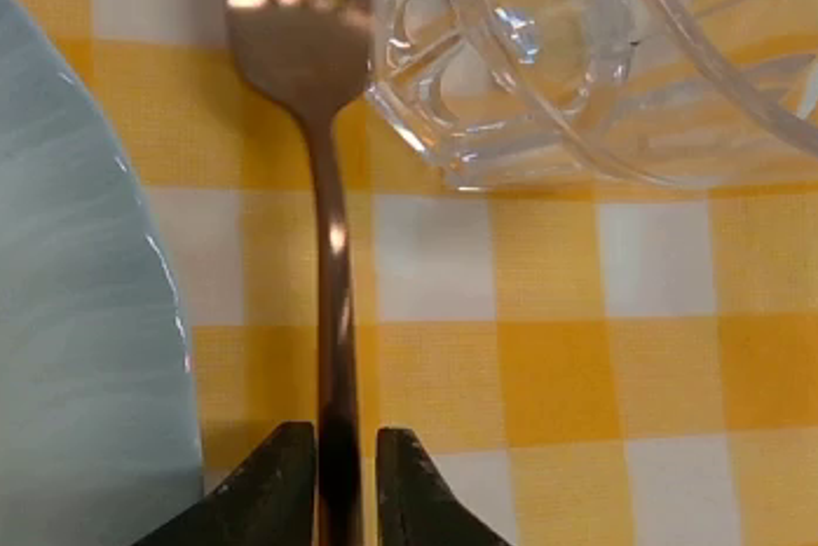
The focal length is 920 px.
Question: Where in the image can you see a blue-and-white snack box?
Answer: This photo doesn't show any blue-and-white snack box.

